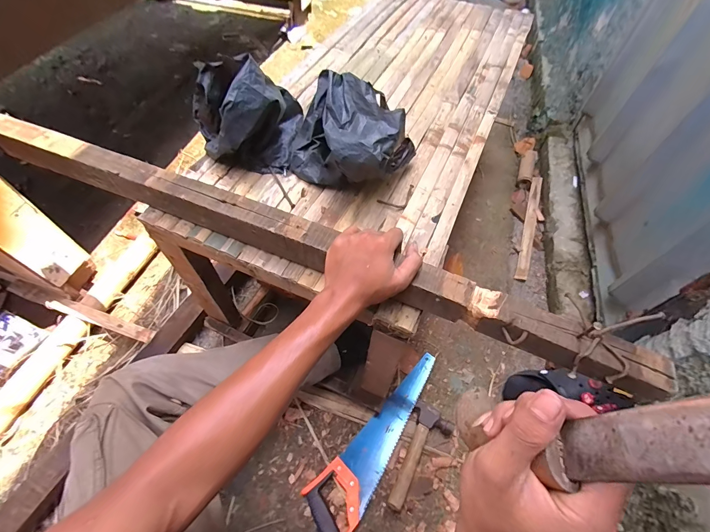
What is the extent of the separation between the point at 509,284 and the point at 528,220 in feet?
0.930

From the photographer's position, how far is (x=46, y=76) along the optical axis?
1.466m

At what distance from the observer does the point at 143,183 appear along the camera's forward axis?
0.473 meters

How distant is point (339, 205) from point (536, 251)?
79.2cm

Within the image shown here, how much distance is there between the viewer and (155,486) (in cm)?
26.4

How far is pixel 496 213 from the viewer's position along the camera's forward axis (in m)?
1.147

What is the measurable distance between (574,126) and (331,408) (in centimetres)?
132.5

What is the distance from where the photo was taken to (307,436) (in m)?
0.752

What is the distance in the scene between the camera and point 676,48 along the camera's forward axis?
0.781m

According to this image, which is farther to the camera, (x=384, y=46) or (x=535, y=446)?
(x=384, y=46)

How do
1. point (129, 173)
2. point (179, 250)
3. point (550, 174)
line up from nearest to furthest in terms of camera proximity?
point (129, 173) → point (179, 250) → point (550, 174)

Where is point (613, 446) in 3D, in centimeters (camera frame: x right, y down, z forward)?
(12.9, 9.1, 16.9)

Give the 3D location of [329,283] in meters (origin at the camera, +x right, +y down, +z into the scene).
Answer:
(-0.030, 0.022, 0.398)

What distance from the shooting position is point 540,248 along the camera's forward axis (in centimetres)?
107.3

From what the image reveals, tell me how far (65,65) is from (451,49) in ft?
5.882

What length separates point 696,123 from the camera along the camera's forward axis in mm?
670

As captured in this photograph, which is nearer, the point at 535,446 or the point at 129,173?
the point at 535,446

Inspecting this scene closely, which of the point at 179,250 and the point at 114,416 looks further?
the point at 179,250

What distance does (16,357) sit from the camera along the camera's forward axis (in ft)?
2.575

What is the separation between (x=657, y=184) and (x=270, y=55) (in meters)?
1.704

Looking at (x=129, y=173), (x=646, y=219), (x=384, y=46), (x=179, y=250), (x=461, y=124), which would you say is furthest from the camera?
(x=384, y=46)

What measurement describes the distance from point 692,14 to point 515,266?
0.674 m

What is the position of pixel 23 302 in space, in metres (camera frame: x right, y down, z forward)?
(-0.855, 0.094, 0.847)
